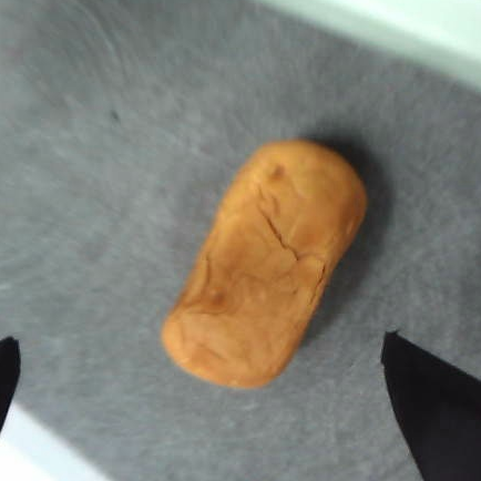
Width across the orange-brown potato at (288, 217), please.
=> 4.2 cm.
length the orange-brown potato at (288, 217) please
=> 9.0 cm.
